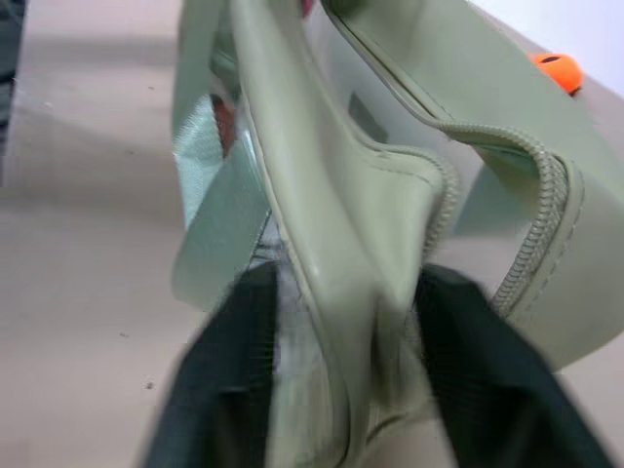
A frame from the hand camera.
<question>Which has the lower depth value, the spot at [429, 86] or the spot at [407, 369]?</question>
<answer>the spot at [407, 369]</answer>
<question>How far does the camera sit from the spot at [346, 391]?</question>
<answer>0.075 metres</answer>
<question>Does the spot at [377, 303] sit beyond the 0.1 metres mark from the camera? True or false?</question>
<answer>false</answer>
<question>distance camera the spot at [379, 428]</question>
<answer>0.090 metres</answer>
